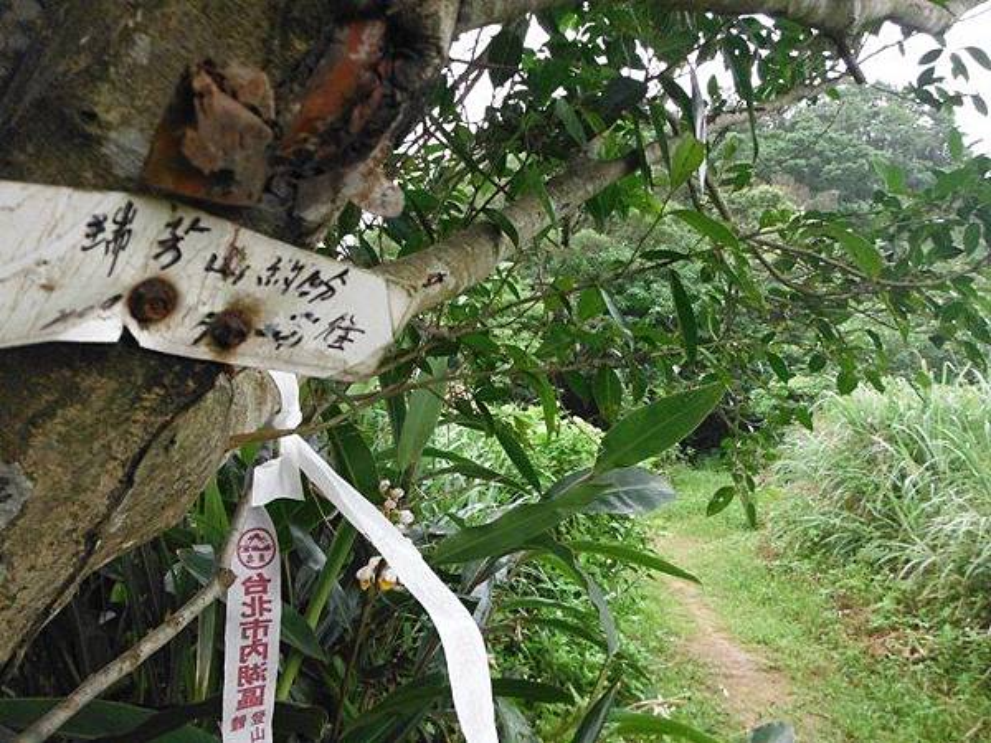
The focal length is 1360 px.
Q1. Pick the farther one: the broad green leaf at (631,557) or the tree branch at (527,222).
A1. The broad green leaf lies farther out.

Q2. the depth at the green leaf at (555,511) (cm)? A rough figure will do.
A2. That's 112 centimetres.

